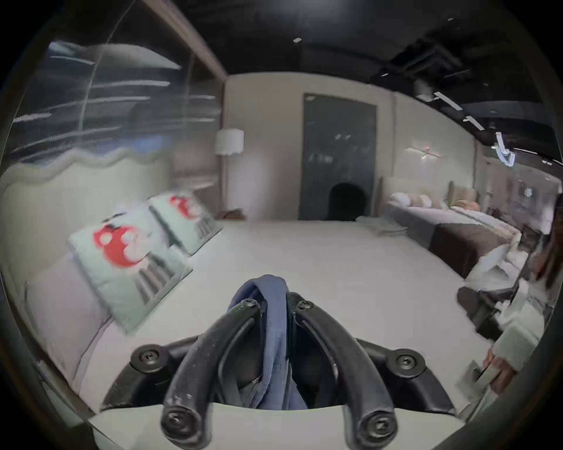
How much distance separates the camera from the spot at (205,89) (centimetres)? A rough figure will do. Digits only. 167
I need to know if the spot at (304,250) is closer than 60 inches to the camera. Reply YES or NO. YES
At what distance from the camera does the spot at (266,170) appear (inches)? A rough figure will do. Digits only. 107
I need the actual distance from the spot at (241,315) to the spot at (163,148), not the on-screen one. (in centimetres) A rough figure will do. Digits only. 160
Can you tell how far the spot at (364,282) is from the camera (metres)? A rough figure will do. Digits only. 0.62
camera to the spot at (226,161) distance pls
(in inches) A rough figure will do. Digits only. 105
